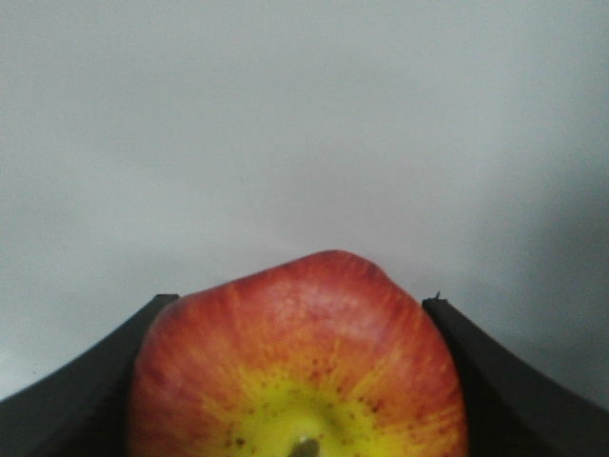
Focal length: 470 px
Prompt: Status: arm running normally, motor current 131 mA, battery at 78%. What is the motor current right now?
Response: The motor current is 131 mA.

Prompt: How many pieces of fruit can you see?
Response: Just one

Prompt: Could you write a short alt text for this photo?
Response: A close-up of a red and yellow apple between dark gripper fingers against a plain grey background.

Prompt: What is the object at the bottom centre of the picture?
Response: A red and yellow apple

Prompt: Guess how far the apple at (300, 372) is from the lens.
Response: 8.1 centimetres.

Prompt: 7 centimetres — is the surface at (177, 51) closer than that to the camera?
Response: No.

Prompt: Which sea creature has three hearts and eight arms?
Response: An octopus has three hearts and eight arms.

